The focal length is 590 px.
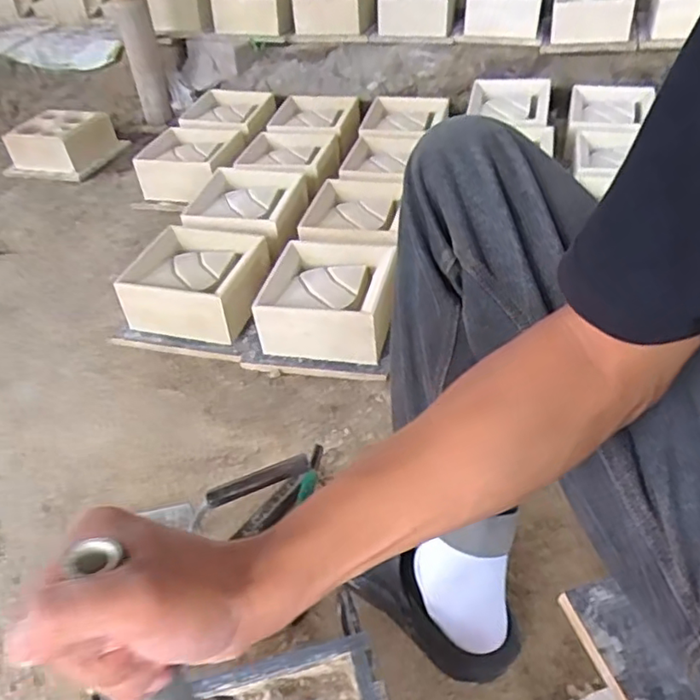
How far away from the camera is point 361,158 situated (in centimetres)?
139.6

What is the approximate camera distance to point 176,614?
225 millimetres

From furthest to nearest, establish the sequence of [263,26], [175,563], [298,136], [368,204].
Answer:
[263,26], [298,136], [368,204], [175,563]

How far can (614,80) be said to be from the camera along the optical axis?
1.638 metres

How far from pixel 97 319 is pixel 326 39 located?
115.5cm

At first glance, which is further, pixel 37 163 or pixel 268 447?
pixel 37 163

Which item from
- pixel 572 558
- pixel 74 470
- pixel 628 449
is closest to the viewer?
pixel 628 449

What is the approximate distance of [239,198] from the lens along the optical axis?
1.233 meters

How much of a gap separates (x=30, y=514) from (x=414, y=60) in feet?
5.126

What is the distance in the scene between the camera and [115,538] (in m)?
0.245

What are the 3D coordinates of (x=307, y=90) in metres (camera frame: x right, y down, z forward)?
(-0.123, -0.753, 1.744)

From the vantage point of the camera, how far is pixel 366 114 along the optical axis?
5.172 feet

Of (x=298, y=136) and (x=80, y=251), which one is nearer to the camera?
(x=80, y=251)

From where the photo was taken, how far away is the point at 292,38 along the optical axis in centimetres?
171.3

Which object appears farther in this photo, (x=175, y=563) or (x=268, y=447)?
(x=268, y=447)

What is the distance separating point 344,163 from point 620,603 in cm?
113.1

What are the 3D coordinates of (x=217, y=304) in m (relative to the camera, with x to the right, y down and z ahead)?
(-0.217, -0.074, 0.983)

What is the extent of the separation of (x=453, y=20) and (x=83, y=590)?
2.061m

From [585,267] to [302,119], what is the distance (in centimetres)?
135.2

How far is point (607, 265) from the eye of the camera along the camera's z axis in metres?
0.298

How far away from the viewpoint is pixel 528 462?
1.051 feet

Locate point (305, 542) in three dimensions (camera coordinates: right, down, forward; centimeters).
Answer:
(-2.1, 9.0, 27.7)

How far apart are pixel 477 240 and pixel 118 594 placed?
34.7cm
